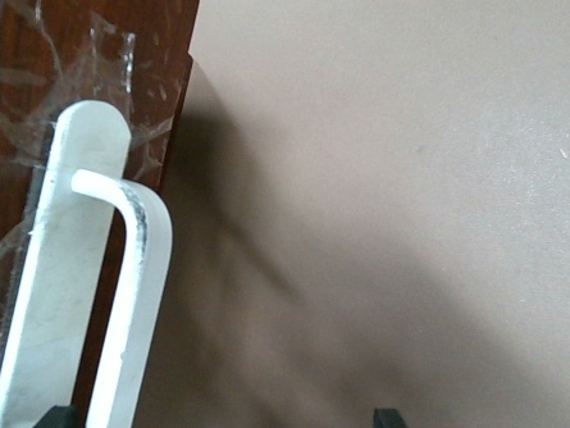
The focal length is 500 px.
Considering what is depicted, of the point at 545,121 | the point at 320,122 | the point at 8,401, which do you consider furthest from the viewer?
the point at 320,122

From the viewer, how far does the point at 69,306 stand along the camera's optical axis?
162mm

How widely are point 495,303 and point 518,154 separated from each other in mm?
75

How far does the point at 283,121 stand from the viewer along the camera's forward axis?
0.993 ft

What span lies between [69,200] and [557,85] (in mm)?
229

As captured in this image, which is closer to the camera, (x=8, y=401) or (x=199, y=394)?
(x=8, y=401)

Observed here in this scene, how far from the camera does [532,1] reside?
10.04 inches

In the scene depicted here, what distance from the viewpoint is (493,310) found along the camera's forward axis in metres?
0.253

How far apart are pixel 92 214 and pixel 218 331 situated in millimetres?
163

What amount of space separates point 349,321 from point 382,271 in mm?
34

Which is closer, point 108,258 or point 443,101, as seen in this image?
point 108,258

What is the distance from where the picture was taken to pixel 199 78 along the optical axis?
1.067 ft

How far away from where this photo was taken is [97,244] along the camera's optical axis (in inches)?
6.61

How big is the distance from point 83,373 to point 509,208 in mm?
210

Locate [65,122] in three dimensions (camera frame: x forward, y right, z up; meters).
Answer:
(0.157, -0.070, 0.029)

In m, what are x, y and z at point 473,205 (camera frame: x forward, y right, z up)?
(0.261, 0.097, 0.004)

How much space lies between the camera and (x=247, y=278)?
0.305 metres

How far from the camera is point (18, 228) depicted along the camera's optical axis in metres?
0.151

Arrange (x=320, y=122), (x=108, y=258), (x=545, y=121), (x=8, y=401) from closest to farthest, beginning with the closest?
(x=8, y=401) → (x=108, y=258) → (x=545, y=121) → (x=320, y=122)

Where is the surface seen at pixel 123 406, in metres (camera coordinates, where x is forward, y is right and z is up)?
(0.139, -0.047, -0.056)

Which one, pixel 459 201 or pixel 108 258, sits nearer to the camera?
pixel 108 258

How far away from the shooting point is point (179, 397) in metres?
0.314

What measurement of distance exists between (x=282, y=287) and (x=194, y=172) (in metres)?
0.095
